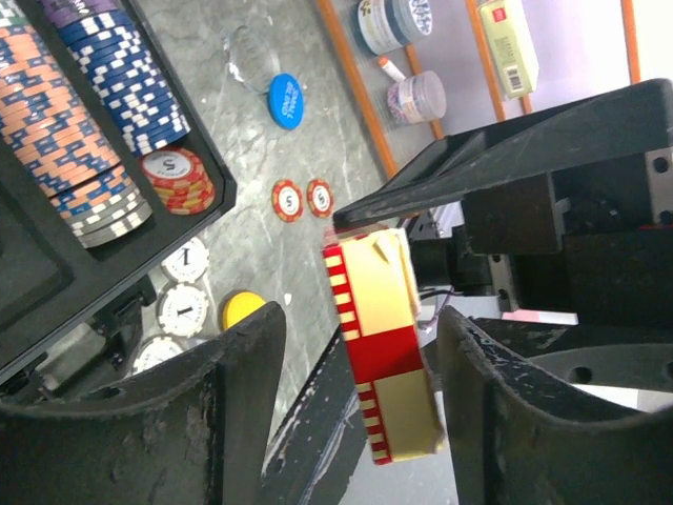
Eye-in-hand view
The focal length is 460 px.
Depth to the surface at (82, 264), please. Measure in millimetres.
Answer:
236 millimetres
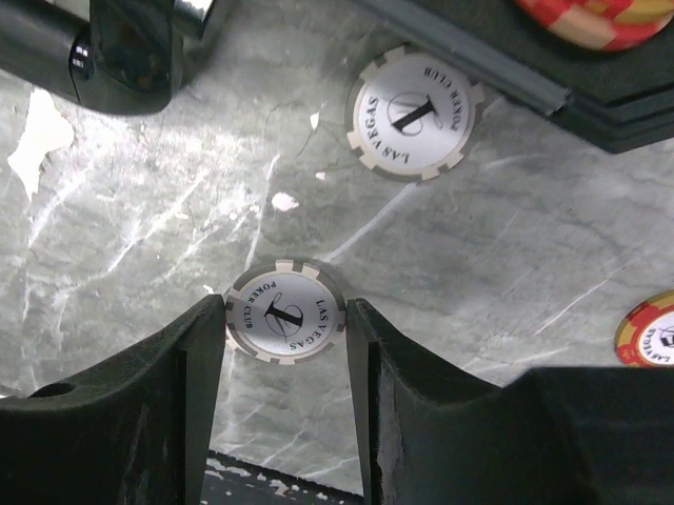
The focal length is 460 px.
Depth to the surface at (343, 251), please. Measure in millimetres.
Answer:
160 millimetres
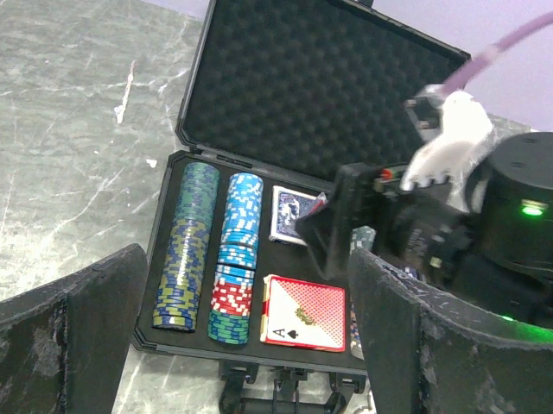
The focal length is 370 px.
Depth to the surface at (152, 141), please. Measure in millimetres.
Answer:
457 millimetres
